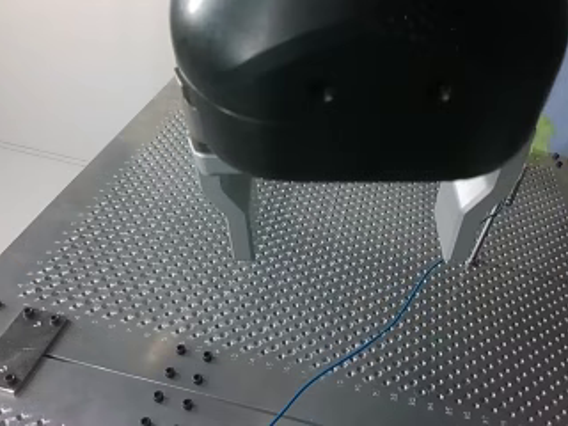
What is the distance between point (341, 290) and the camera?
0.696m

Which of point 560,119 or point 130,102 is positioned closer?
point 560,119

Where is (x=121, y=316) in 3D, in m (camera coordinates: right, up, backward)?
(-0.185, -0.119, -0.623)

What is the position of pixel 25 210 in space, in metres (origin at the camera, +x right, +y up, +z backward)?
(-0.825, 0.007, -1.774)

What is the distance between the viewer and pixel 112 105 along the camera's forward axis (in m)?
1.789

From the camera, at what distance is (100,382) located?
0.553m

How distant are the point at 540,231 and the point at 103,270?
2.168 feet

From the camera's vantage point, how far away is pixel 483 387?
1.971 ft

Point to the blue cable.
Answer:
[378, 334]

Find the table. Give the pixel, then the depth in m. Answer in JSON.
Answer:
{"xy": [103, 267], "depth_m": 0.681}

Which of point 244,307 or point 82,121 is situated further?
point 82,121

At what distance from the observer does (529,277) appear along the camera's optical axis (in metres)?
0.759

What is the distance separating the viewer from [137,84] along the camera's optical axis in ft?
5.649

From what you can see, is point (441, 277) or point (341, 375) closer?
point (341, 375)

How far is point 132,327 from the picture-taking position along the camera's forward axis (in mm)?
613

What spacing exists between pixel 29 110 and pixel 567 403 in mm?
1830

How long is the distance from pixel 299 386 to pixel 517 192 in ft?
1.917

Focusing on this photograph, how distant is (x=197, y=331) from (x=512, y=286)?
0.436 meters

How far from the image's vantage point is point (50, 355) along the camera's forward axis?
0.572 m
